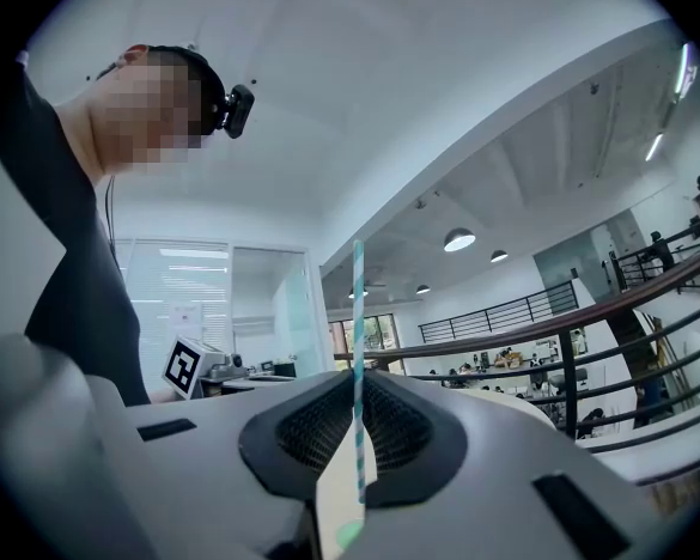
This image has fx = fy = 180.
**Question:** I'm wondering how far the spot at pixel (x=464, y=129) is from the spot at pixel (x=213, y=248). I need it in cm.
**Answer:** 238.0cm.

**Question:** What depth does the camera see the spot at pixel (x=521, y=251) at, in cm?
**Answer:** 414.3cm.

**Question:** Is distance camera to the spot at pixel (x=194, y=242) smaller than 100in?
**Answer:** Yes.

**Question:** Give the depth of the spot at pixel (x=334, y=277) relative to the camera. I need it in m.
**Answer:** 4.874m.

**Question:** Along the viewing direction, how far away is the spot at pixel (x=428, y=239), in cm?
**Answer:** 475.9cm.

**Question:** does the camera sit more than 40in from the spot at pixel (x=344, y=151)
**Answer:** Yes.

